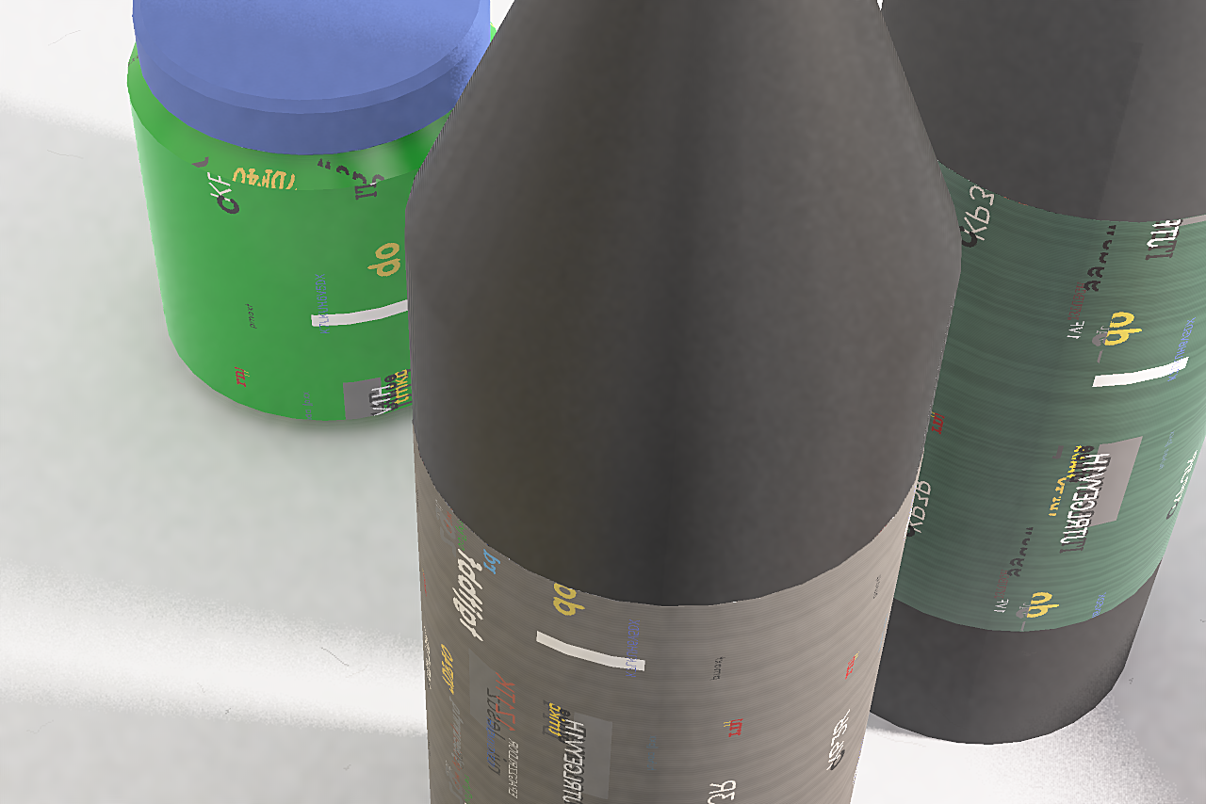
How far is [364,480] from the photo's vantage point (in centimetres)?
51.0

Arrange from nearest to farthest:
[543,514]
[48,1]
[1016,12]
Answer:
1. [543,514]
2. [1016,12]
3. [48,1]

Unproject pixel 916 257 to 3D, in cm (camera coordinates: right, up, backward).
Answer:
(4.0, 1.9, -28.0)

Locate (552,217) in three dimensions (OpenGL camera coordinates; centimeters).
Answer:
(-0.6, 2.3, -26.7)

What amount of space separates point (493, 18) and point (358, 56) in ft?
0.576

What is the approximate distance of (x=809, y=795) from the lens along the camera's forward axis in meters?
0.351

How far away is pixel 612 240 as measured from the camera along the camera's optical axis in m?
0.264

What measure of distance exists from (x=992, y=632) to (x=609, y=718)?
14.0cm

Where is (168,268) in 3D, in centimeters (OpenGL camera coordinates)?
(-10.0, 3.1, -50.4)

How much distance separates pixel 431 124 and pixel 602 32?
0.217 meters

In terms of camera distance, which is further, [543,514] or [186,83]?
[186,83]

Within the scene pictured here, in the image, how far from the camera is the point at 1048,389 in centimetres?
38.5

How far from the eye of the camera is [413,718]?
46.5 cm

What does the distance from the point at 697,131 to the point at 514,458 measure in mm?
55

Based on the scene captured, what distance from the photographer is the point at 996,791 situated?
45.7 centimetres

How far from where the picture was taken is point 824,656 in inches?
12.61

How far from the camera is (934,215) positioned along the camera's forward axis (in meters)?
0.285

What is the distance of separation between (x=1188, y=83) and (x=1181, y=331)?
2.30 inches

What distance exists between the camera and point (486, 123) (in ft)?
0.900

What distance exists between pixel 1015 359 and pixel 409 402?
0.180 meters

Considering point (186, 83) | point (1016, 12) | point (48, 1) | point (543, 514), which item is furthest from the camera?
point (48, 1)

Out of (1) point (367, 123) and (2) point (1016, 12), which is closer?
(2) point (1016, 12)

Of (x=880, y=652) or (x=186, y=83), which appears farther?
(x=186, y=83)
